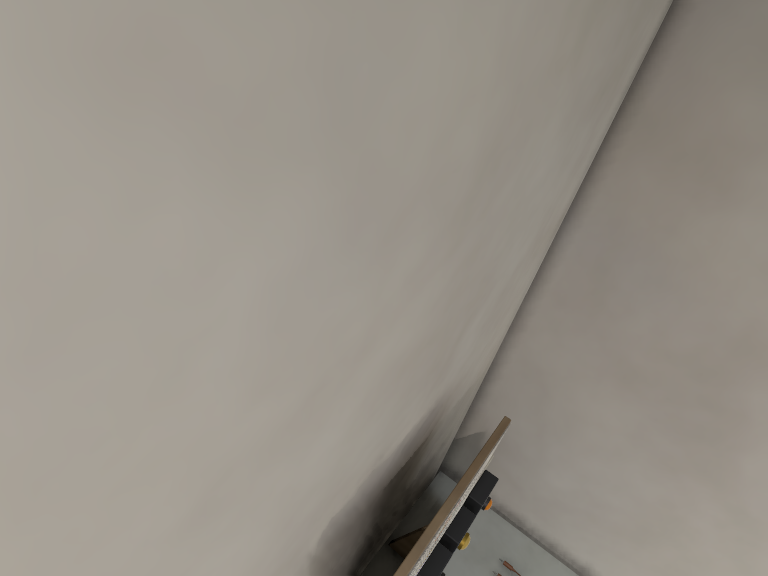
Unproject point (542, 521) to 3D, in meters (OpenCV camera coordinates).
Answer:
(0.463, 0.683, 1.440)

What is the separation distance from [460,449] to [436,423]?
504 millimetres

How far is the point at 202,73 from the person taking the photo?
0.182 meters

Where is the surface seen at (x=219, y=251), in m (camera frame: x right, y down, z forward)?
(-0.080, -0.018, 0.238)

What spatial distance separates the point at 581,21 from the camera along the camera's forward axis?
1.644ft

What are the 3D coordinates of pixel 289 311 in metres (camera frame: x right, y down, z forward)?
(-0.062, 0.015, 0.321)

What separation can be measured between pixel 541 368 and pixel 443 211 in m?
0.905

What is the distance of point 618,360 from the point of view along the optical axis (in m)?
1.122

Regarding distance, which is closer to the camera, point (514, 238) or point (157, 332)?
point (157, 332)

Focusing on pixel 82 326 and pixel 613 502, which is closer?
pixel 82 326

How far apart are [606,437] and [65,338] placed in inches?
50.09

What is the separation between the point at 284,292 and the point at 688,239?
920 millimetres

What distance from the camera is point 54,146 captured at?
0.503 feet

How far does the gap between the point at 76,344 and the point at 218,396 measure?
4.59 inches

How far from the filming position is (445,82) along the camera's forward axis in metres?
0.335

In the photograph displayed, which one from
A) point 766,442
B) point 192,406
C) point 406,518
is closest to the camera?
point 192,406

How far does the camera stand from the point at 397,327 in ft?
1.704

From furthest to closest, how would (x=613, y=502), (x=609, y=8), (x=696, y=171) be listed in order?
(x=613, y=502) → (x=696, y=171) → (x=609, y=8)

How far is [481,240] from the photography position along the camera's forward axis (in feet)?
2.018

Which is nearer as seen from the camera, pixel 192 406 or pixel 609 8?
pixel 192 406

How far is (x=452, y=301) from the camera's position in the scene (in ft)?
2.139

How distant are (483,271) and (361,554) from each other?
82.2cm

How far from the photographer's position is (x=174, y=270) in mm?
221
